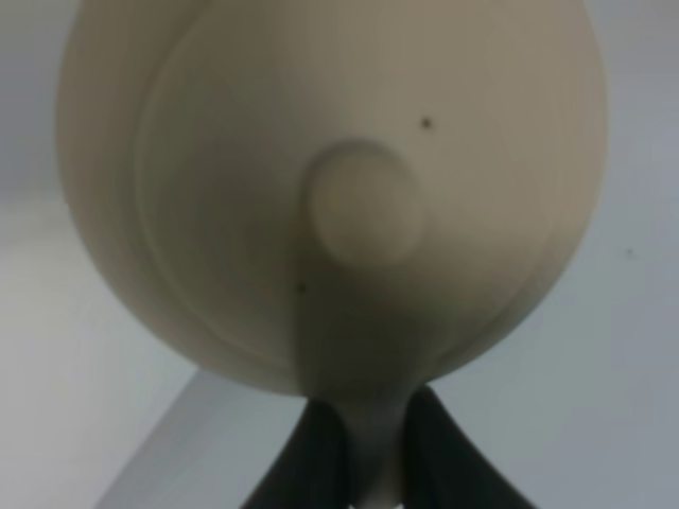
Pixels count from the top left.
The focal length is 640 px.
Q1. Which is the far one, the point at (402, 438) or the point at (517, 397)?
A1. point at (517, 397)

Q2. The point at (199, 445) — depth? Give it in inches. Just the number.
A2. 15.1

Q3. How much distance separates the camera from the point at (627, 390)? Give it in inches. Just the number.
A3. 10.3

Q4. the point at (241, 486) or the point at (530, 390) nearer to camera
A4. point at (530, 390)

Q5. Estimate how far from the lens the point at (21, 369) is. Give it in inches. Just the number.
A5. 9.4

